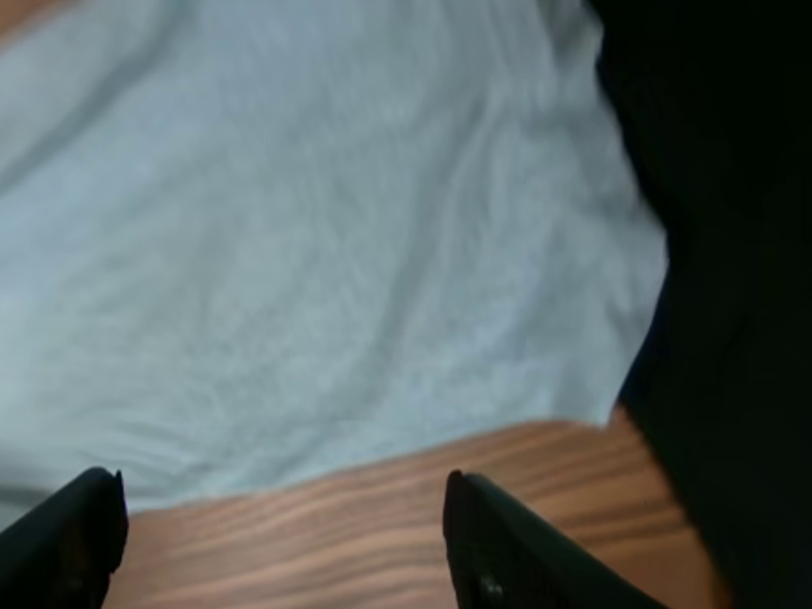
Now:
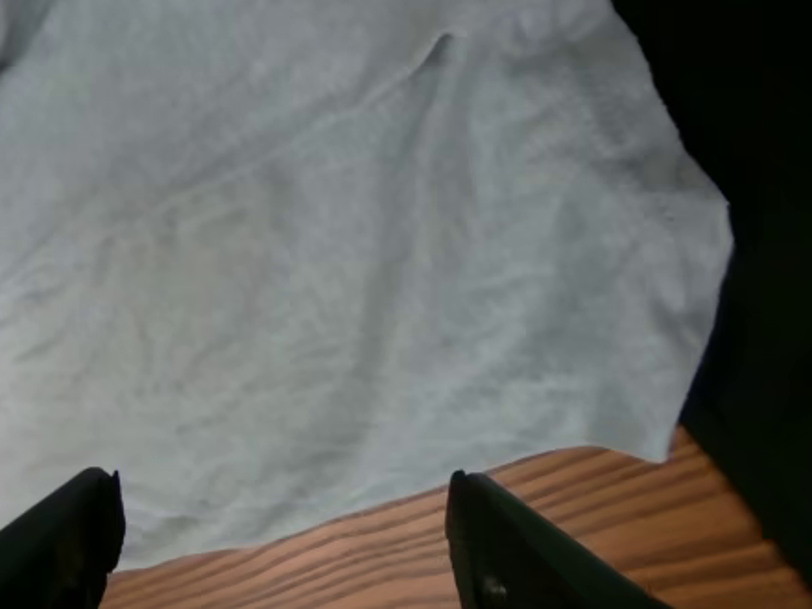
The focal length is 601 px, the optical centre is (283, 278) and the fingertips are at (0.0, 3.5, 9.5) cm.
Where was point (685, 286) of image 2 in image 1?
[632, 296]
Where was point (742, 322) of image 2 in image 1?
[670, 325]
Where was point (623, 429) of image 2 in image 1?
[578, 400]
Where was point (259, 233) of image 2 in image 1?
[315, 226]
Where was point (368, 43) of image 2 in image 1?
[424, 96]
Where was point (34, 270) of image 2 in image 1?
[117, 237]
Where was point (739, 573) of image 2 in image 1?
[655, 532]
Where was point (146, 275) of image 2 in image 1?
[215, 251]
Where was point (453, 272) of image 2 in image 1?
[465, 271]
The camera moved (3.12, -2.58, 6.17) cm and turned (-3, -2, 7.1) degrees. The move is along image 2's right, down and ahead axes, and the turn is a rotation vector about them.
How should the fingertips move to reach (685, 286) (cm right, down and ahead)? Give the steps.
Same point in image 1: (632, 296)
Lens distortion: small
Corrected for the turn = (632, 296) rotated by (3, 2, -7.1) degrees = (659, 219)
Parallax in y = 219 − 286 = -67 px
Pixels from centre = 219 − 278 = -59 px
Depth = (focal length × move down − pixels from centre × move ahead) ÷ parallax = (601 × (-2.58) − (-59) × 6.17) ÷ (-67) = (-1550.58 − (-364.03)) ÷ (-67) = -1186.55 ÷ (-67) = 17.7 cm
Right of the camera = (x − centre x) × depth ÷ focal length = (685 − 283) × 17.7 ÷ 601 = 11.8 cm
Down from the camera = (y − centre y) × depth ÷ focal length = (286 − 278) × 17.7 ÷ 601 = 0.2 cm
From the fingertips = (right, down, depth) − fingertips = (11.8, 0.2, 17.7) − (0.0, 3.5, 9.5) = (11.8, -3.3, 8.2) cm
Between the fingers? no
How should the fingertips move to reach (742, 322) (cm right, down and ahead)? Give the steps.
Same point in image 1: (670, 325)
Lens distortion: small
Corrected for the turn = (670, 325) rotated by (3, 2, -7.1) degrees = (701, 244)
Parallax in y = 244 − 322 = -78 px
Pixels from centre = 244 − 278 = -34 px
Depth = (focal length × move down − pixels from centre × move ahead) ÷ parallax = (601 × (-2.58) − (-34) × 6.17) ÷ (-78) = (-1550.58 − (-209.78)) ÷ (-78) = -1340.8 ÷ (-78) = 17.2 cm
Right of the camera ≈ 13.3 cm
Down from the camera ≈ 1.3 cm
From the fingertips = (right, down, depth) − fingertips = (13.3, 1.3, 17.2) − (0.0, 3.5, 9.5) = (13.3, -2.2, 7.7) cm
Between the fingers? no
